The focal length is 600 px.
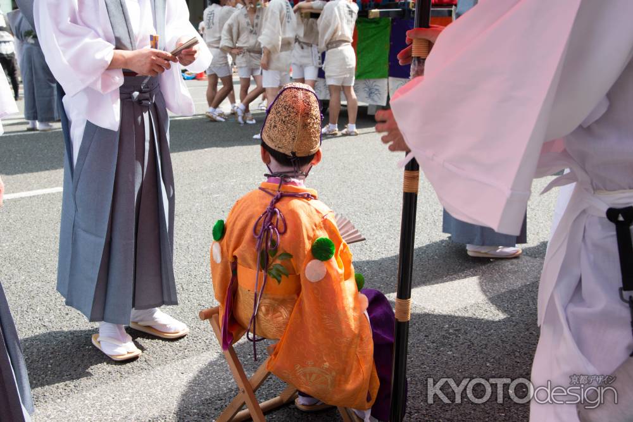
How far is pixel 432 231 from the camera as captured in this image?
4.31m

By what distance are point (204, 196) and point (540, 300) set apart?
3.88 meters

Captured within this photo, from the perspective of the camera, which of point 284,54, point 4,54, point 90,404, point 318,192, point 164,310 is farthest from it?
point 4,54

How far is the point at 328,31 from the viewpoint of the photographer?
7.45 meters

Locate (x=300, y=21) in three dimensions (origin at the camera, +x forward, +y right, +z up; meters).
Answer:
(8.08, -0.22, 2.55)

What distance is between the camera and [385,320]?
208cm

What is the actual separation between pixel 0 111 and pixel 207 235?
2.31 metres

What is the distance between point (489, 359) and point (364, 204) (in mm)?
2382

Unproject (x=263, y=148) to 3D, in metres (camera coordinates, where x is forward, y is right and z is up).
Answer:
(2.02, -0.18, 0.21)

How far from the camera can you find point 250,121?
898cm

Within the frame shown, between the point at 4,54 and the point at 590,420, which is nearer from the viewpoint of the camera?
the point at 590,420

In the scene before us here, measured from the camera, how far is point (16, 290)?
130 inches

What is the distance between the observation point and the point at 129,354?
264cm

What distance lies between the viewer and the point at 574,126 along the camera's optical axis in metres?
1.23

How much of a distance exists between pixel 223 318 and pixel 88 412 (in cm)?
75

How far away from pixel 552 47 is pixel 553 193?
14.0ft

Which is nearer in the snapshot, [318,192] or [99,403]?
[99,403]

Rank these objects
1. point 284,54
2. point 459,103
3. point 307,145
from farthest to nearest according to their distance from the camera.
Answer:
point 284,54, point 307,145, point 459,103

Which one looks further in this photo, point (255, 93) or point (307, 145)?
point (255, 93)

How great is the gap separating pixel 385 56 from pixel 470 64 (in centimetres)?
787

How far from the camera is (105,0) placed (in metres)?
2.32

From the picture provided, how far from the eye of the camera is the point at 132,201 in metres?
2.54

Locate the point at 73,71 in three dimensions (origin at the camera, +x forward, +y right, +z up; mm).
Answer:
(2285, -922, 529)
